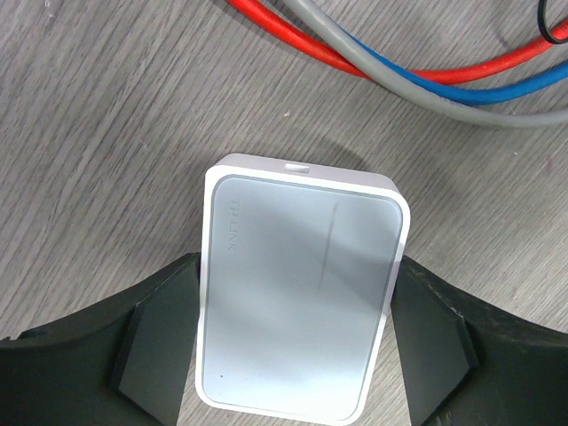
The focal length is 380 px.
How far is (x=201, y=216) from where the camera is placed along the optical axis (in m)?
0.15

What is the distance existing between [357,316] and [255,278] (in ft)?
0.13

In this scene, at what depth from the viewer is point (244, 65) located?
0.14m

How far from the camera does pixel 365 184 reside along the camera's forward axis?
127mm

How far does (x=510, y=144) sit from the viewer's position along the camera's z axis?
17.2cm

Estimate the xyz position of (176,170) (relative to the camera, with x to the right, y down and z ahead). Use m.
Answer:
(-0.040, -0.016, 0.145)

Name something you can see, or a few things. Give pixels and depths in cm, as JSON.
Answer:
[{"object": "white switch", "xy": [301, 284], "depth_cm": 13.7}]

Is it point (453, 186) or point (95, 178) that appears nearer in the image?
point (95, 178)

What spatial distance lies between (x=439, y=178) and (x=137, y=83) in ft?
0.43

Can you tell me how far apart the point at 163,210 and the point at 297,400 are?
93 millimetres

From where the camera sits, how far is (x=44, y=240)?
0.14m

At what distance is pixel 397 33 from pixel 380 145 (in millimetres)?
43

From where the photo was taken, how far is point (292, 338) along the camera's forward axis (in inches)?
5.73

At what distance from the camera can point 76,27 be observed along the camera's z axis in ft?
0.40

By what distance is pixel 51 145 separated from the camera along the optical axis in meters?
0.13

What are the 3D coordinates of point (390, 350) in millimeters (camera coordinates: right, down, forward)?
(21, 27, 75)

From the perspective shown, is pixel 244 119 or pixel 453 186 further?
pixel 453 186

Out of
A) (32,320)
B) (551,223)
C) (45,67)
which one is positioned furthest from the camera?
(551,223)
